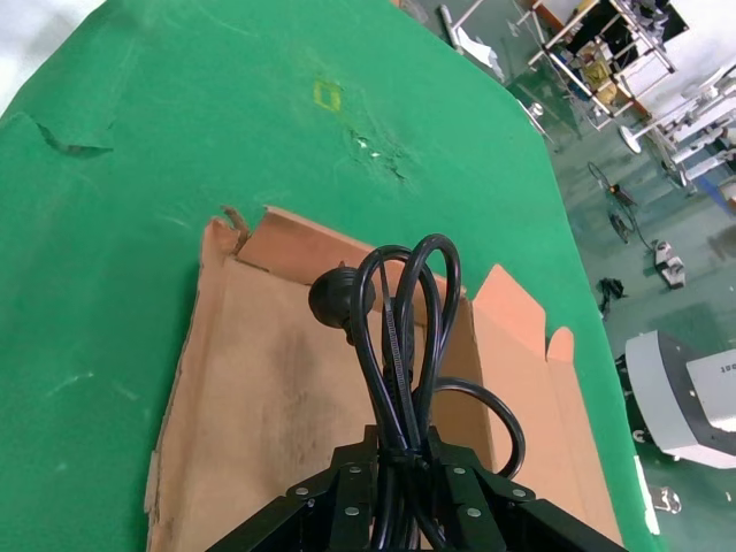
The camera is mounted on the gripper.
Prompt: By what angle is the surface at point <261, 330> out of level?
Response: 1 degree

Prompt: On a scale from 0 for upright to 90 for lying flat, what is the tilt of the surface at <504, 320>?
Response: 64 degrees

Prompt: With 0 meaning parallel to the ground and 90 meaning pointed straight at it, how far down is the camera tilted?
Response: 44 degrees

